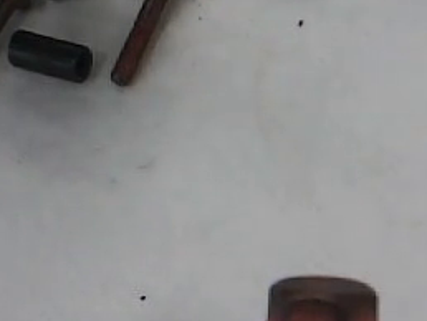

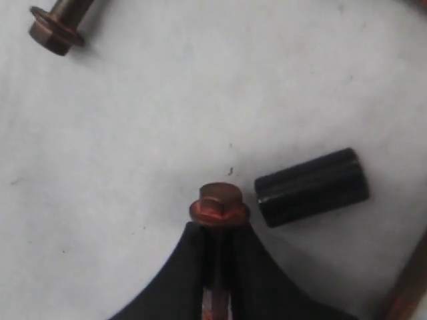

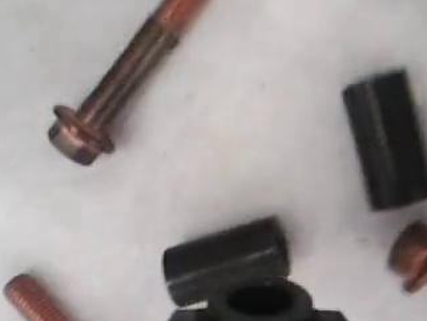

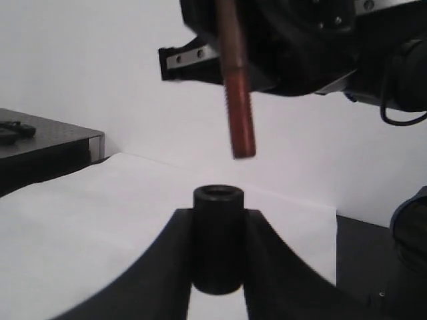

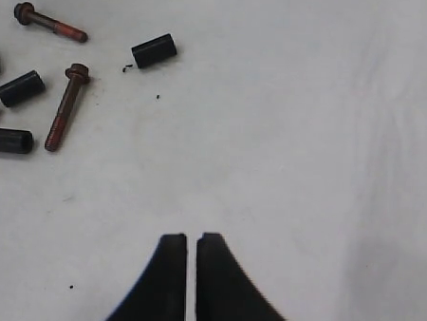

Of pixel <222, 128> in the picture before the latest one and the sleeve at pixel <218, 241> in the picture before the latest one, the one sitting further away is pixel <222, 128> in the picture before the latest one.
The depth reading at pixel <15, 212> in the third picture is 23 centimeters.
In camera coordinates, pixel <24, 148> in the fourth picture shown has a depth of 71 centimeters.
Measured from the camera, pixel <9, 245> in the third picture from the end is 23 centimeters away.
